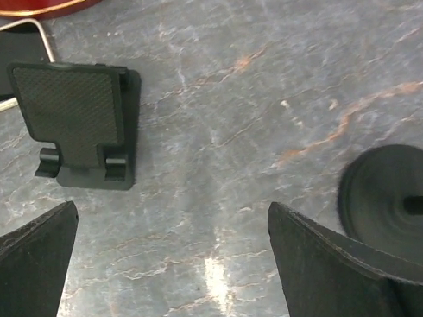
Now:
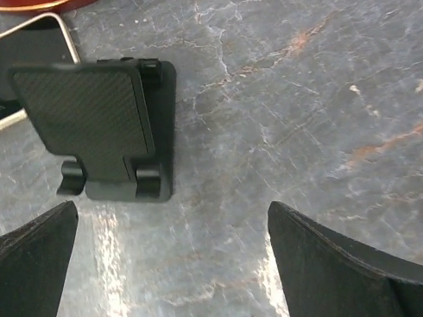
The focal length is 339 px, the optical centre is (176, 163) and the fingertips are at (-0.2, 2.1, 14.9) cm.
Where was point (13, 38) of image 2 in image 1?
out of view
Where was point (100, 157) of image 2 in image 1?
[77, 144]
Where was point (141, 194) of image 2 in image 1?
[109, 178]
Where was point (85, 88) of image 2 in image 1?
[73, 85]
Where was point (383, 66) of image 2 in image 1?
[306, 88]
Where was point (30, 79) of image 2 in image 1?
[27, 73]
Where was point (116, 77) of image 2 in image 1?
[99, 77]
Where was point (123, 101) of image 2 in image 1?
[102, 98]
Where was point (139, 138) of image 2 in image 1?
[112, 130]
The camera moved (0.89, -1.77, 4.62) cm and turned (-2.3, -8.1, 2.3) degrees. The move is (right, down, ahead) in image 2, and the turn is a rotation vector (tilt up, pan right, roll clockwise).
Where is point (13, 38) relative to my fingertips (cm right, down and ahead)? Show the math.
Same point in image 1: out of view, so can't triangulate
Depth: about 28.9 cm
Right of the camera: about -14.1 cm
Down from the camera: about -10.8 cm
Offset = (right, down, depth) - fingertips = (-14.1, -10.8, 28.9) - (-0.2, 2.1, 14.9) = (-13.9, -12.9, 14.0) cm
Between the fingers? no
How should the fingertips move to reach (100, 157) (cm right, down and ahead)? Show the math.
Same point in image 1: (77, 144)
Lens distortion: small
Without the rotation = (77, 144) rotated by (2.3, 8.1, -2.3) degrees = (126, 134)
Disparity in x = 126 - 100 = 26 px
Pixels from centre = 126 - 176 = -50 px
Depth = (focal length * move right - pixels from centre * move ahead) / disparity = (339 * 0.89 - (-50) * 4.62) / 26 = (301.71 - (-231)) / 26 = 532.71 / 26 = 20.5 cm
Right of the camera = (x - centre x) * depth / focal length = (100 - 176) * 20.5 / 339 = -4.6 cm
Down from the camera = (y - centre y) * depth / focal length = (157 - 163) * 20.5 / 339 = -0.4 cm
Offset = (right, down, depth) - fingertips = (-4.6, -0.4, 20.5) - (-0.2, 2.1, 14.9) = (-4.4, -2.5, 5.6) cm
Between the fingers? no
